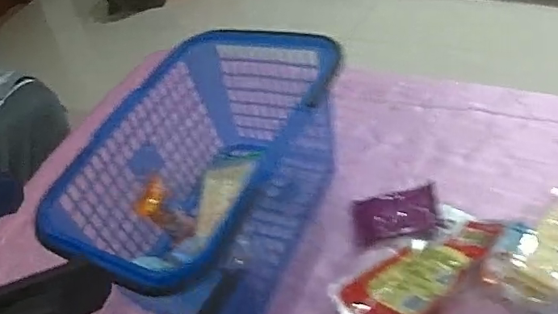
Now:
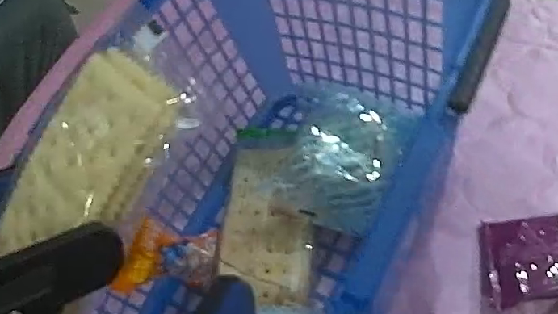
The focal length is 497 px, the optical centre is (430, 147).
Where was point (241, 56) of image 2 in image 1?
[207, 114]
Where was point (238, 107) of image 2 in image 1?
[203, 151]
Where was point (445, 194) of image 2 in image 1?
[332, 188]
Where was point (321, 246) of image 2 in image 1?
hidden
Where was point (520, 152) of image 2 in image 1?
[379, 162]
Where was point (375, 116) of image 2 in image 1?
hidden
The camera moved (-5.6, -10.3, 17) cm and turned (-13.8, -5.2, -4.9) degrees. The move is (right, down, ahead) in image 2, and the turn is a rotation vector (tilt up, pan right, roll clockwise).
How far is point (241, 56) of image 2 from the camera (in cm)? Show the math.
Match in image 1: (207, 114)
Lens distortion: too large to triangulate
Depth by eye ≈ 28.8 cm
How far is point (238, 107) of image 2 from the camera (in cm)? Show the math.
Match in image 1: (203, 151)
Lens distortion: too large to triangulate
Depth by eye ≈ 29.9 cm
